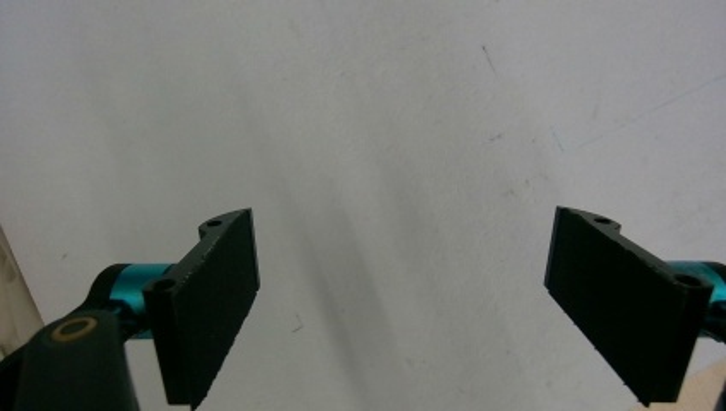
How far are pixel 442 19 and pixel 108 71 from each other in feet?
0.53

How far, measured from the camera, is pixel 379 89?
0.18 meters

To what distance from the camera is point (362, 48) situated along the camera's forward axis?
180 mm

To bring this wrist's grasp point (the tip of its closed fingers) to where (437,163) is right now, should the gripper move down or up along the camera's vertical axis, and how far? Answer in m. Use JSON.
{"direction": "up", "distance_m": 0.026}

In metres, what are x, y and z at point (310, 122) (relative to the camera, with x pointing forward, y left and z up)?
(0.177, 0.024, 0.039)

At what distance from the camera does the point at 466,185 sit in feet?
0.59

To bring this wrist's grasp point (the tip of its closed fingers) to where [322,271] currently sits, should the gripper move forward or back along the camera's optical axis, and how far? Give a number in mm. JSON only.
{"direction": "forward", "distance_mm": 60}

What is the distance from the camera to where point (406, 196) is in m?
0.18

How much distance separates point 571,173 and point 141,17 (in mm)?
221

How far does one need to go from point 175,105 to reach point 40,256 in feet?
0.30

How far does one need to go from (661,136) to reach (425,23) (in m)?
0.13

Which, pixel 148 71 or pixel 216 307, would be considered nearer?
pixel 216 307

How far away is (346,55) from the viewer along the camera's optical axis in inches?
7.08

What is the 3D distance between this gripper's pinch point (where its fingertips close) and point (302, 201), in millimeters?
72

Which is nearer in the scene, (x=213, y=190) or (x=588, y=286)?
(x=588, y=286)

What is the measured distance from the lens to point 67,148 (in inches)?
6.69

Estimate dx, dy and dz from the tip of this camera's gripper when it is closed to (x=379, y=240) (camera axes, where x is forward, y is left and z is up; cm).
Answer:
(6.2, 0.1, -1.0)

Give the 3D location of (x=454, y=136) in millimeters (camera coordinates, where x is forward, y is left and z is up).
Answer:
(180, -45, 33)

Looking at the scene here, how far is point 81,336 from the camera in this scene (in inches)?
2.21

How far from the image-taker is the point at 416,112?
0.18m

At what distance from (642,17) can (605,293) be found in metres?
0.18

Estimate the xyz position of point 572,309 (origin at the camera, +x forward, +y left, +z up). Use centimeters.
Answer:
(9.2, -5.2, -2.6)

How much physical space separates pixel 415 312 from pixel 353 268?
0.04 meters

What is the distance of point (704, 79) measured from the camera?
189 mm
